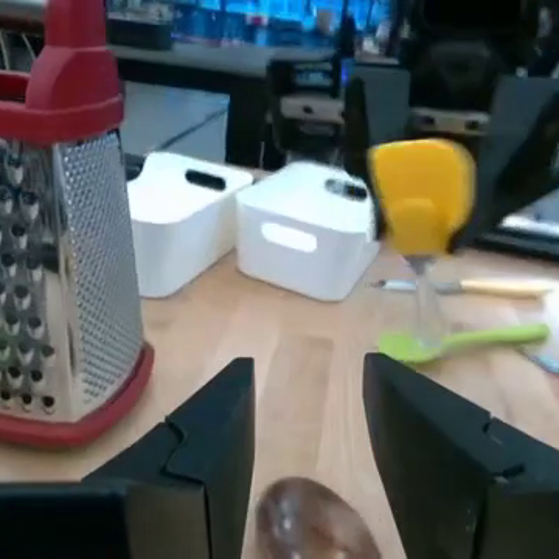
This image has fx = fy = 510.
Distance from the claw tips to the grater seen at (28, 365) is estimated at 0.214 meters.
